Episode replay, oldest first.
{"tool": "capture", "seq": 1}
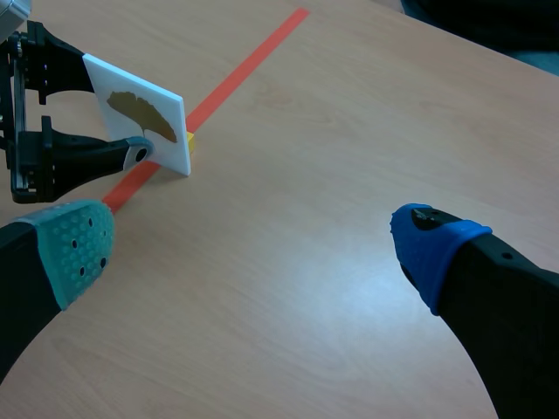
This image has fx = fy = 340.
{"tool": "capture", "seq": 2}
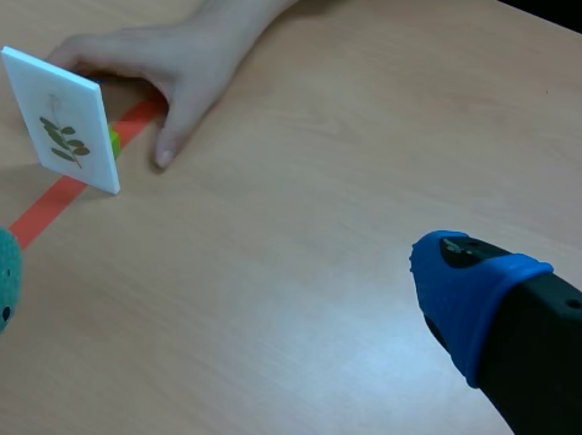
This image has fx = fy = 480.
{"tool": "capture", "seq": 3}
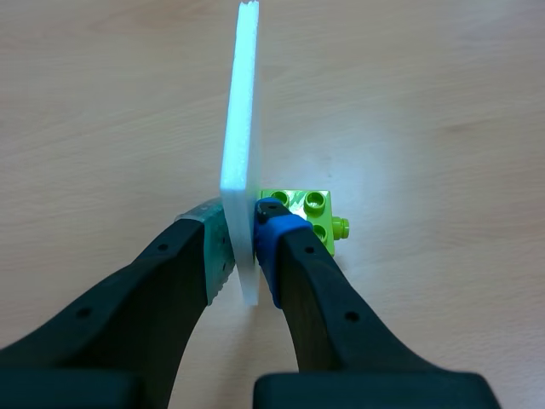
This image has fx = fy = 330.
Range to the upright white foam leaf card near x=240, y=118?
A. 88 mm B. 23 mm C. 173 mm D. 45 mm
A

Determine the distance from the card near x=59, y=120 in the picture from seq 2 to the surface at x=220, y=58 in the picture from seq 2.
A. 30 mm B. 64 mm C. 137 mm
C

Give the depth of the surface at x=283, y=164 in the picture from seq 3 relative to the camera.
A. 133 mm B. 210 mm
B

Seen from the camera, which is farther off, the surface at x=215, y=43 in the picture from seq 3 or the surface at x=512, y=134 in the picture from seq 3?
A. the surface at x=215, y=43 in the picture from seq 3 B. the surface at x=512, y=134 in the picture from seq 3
A

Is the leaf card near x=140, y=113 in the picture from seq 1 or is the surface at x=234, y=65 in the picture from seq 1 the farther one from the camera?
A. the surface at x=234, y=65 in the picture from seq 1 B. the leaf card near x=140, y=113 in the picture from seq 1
A

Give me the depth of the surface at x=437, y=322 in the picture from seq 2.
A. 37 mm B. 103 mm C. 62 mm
B

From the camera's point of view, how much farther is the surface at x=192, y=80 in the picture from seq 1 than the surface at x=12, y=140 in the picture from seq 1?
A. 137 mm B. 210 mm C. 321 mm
B

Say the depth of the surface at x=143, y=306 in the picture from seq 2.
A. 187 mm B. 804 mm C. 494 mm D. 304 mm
D

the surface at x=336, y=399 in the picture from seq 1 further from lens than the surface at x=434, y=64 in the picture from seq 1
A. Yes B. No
B

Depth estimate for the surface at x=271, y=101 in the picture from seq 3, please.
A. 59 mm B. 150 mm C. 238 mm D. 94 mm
C

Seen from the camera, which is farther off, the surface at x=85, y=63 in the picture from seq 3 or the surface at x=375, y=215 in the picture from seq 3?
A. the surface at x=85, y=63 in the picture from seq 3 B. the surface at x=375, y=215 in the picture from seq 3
A

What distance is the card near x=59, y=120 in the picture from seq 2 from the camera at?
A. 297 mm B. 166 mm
A

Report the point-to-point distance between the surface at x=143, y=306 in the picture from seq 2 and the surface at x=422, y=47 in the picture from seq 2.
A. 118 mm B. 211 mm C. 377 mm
C

